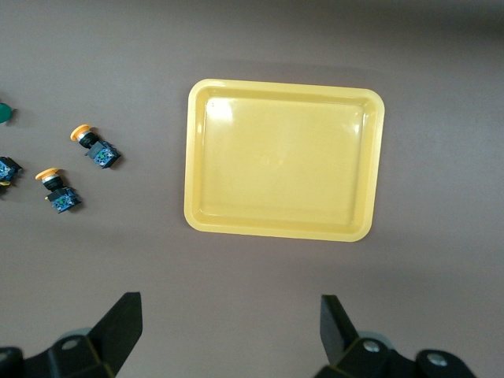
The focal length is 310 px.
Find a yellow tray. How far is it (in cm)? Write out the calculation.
Pixel: (282, 157)
Edges: (187, 153), (377, 166)
Span in pixels = √((377 − 187)² + (166 − 153)²) = 190 px
Physical span ≈ 33.6 cm
Depth = focal length × physical span / span in pixels = 310 × 33.6 / 190 = 54.8 cm
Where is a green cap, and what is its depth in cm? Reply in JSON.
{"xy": [5, 110], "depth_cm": 54.6}
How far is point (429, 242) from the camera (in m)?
0.565
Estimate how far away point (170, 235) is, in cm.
58.0
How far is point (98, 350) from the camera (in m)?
0.112
